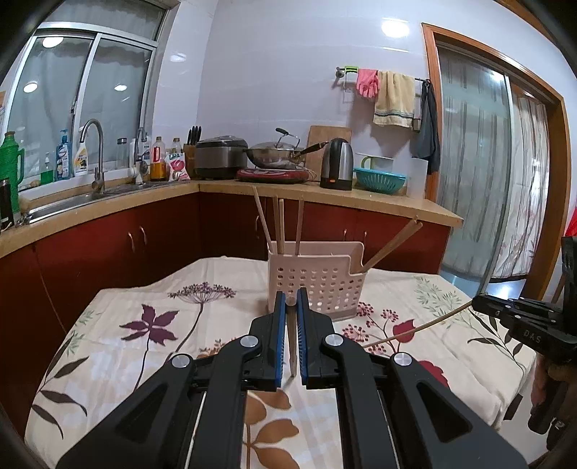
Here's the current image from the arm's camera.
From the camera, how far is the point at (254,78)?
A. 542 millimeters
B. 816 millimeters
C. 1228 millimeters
C.
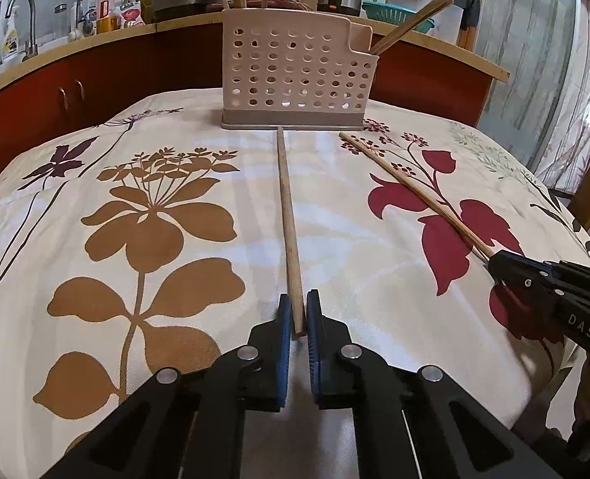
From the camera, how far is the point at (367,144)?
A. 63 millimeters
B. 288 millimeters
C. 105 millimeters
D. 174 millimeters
B.
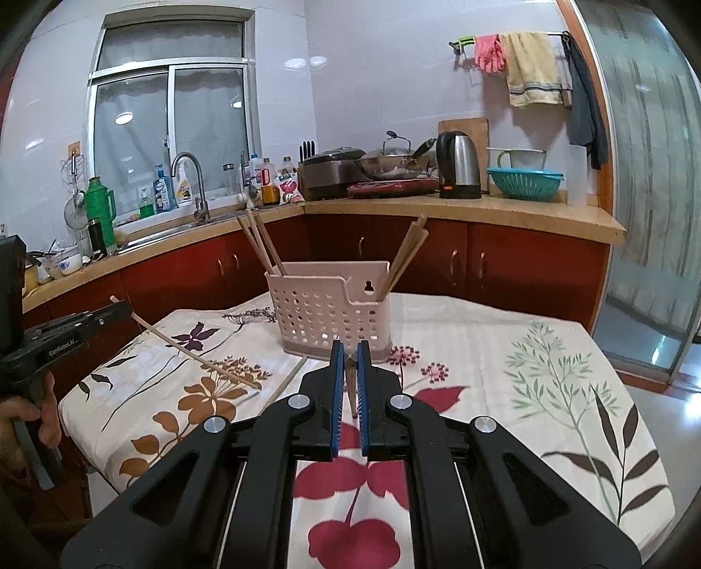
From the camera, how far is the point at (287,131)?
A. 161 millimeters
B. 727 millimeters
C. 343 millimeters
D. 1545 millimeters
D.
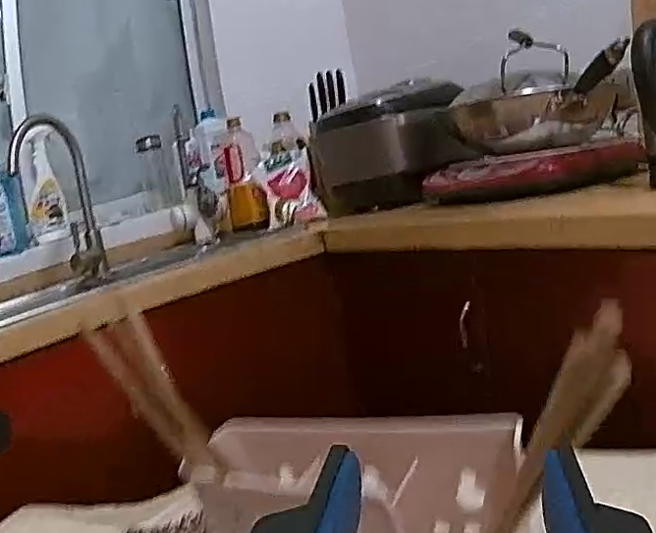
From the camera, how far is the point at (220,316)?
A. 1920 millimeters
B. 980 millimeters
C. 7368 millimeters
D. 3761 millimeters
B.
